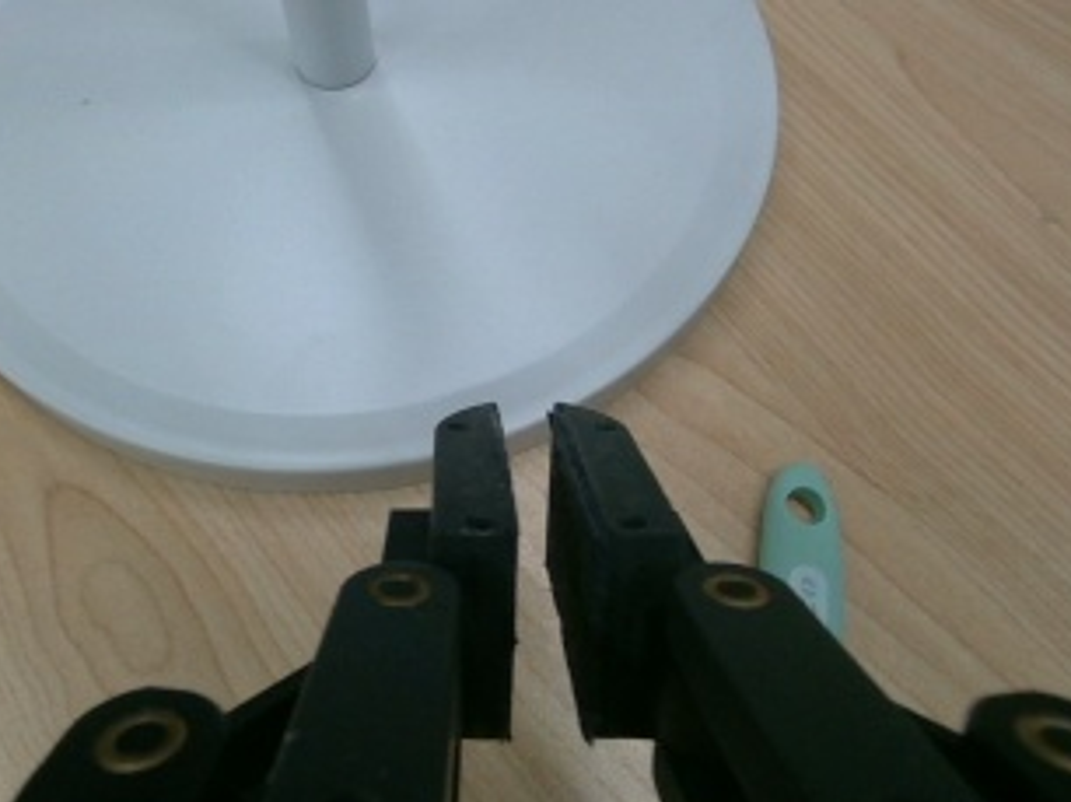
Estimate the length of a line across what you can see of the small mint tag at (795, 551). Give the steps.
Physical span ≈ 1.6 cm
Opposite edges: (757, 551), (841, 551)
Span in pixels = 841 − 757 = 84 px
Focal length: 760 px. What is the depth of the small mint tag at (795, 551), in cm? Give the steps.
Distance = focal length × physical span ÷ span in pixels = 760 × 1.6 ÷ 84 = 14.5 cm
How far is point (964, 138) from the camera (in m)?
0.184
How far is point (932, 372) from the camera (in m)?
0.161
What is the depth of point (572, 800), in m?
0.132
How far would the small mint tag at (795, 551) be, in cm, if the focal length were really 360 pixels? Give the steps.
Distance = focal length × physical span ÷ span in pixels = 360 × 1.6 ÷ 84 = 6.9 cm
